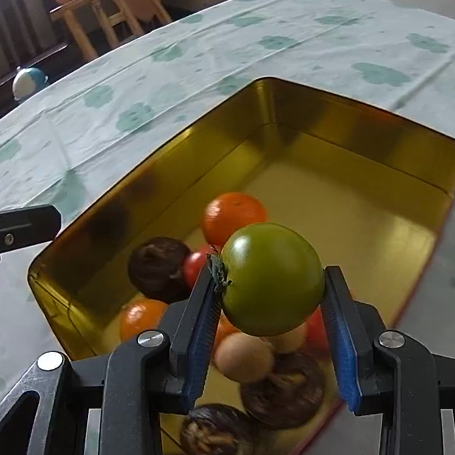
If a sensor reports each object's distance from the lens in meters, which reading would be higher, the green tomato at (272, 269) or the small red tomato at (315, 336)?
The small red tomato.
If the camera focused exactly on the green tomato at (272, 269), would the small red tomato at (315, 336) be blurred because it lies behind the focus or in front of the focus?
Behind the focus.
